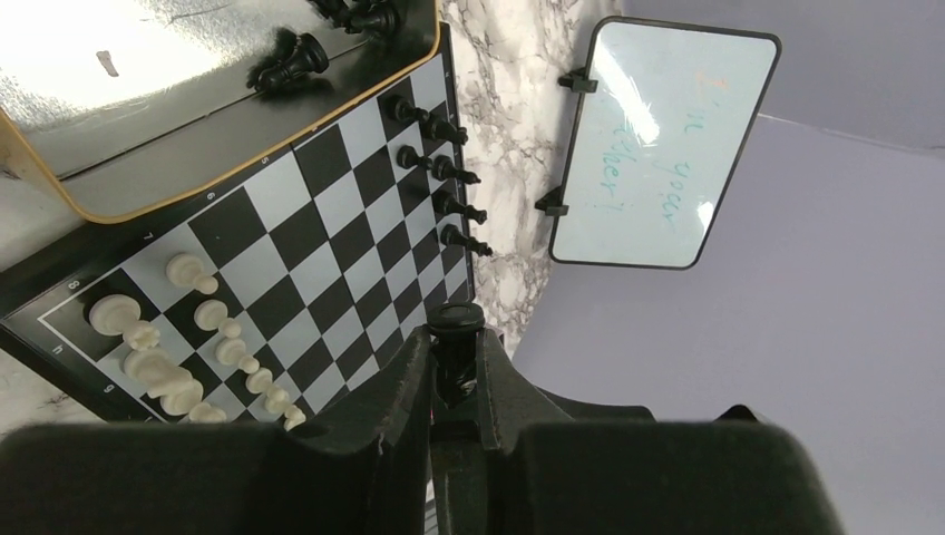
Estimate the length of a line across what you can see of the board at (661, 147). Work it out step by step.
True size ≈ 20.6 cm
Endpoints: (574, 129), (736, 163)
Apparent size = √((736 − 574)² + (163 − 129)²) = 166 px
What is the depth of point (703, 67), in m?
0.52
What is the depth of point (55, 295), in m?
0.18
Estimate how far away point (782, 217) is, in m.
0.70
